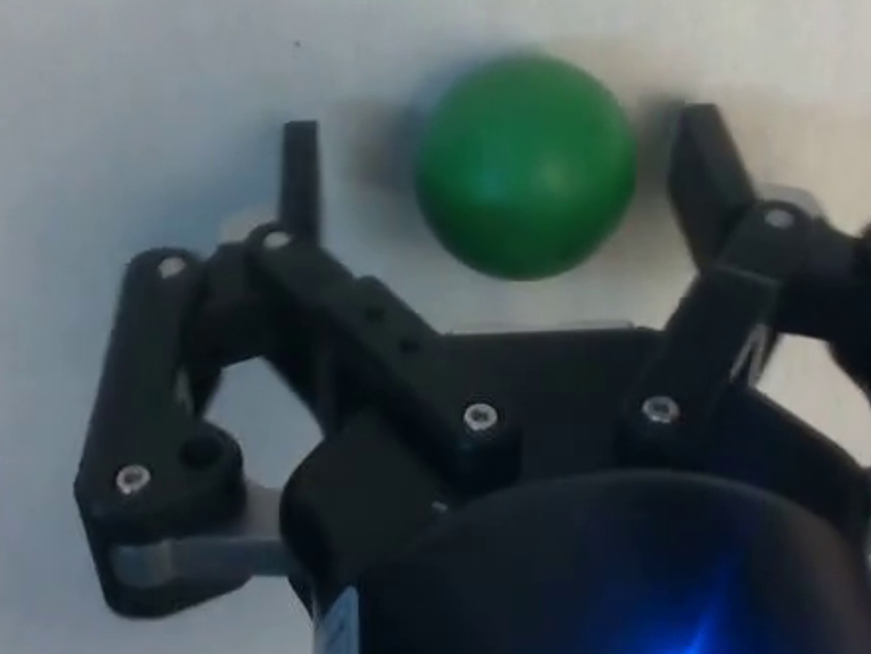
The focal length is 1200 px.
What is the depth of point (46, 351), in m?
0.310
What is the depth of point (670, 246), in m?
0.277
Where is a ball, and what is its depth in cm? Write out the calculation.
Position in the image: (523, 167)
Opposite edges: (461, 68), (586, 256)
Apparent size = √((586 − 461)² + (256 − 68)²) = 226 px
Physical size ≈ 4.5 cm
Distance = focal length × physical size ÷ apparent size = 1200 × 4.5 ÷ 226 = 23.9 cm
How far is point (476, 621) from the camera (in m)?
0.110
